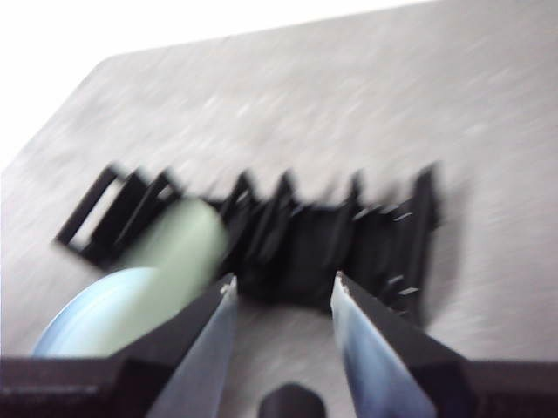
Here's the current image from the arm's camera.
From the viewpoint of this shot, is the surface at x=444, y=169 under 59 cm away? True or false? -> true
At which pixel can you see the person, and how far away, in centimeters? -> person not visible
Give the pixel coordinates of a rack. -> x=305, y=236
Measure the surface at x=534, y=117 to the surface at x=192, y=160, straight line. -> about 43.6 cm
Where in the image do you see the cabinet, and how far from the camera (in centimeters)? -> cabinet not visible
The light blue plate is how far from the camera? -> about 42.0 cm
